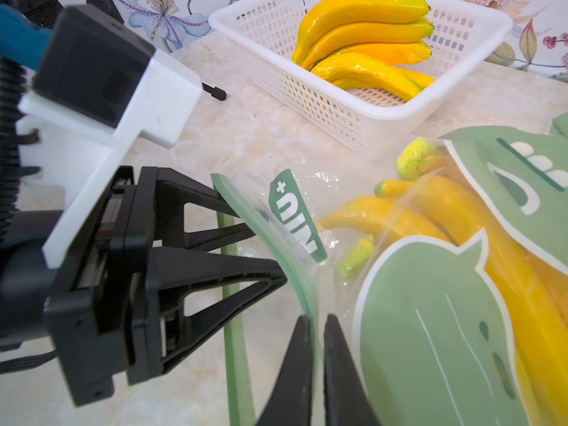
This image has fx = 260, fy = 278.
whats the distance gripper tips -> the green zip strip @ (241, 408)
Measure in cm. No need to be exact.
16 cm
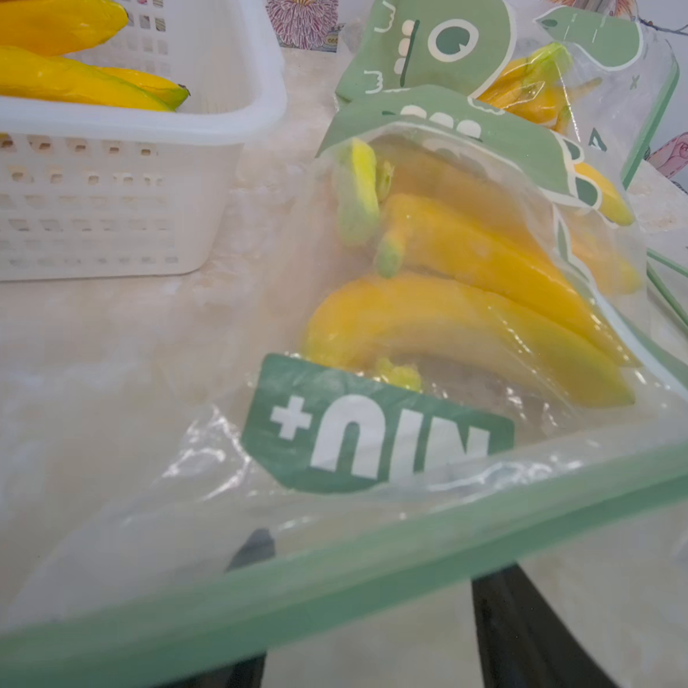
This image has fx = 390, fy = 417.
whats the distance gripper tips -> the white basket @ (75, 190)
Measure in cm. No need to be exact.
16 cm
